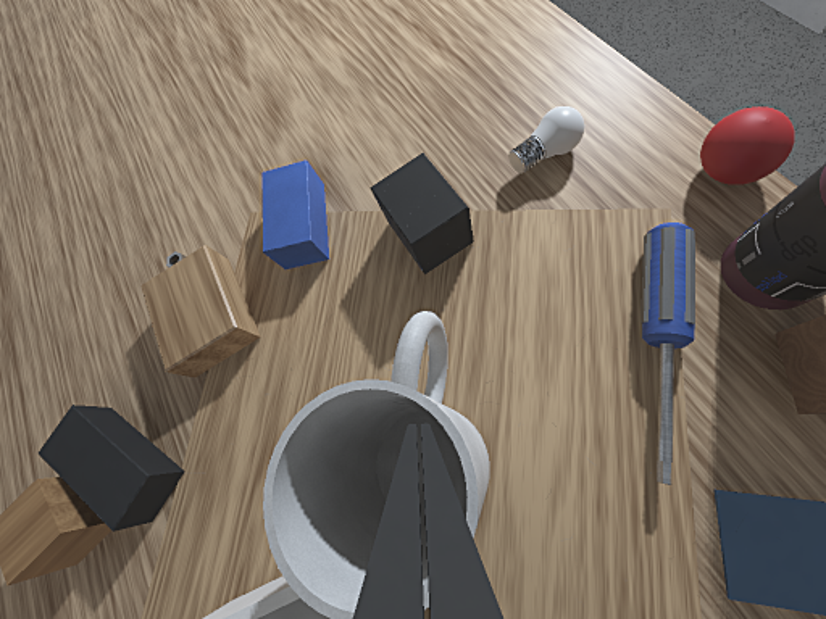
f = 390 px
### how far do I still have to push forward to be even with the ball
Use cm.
Roughly 14.6 cm.

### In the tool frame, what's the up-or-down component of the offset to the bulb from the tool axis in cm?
Shift 4.2 cm up to line up.

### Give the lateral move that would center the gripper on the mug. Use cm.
2.8 cm to the left, approximately.

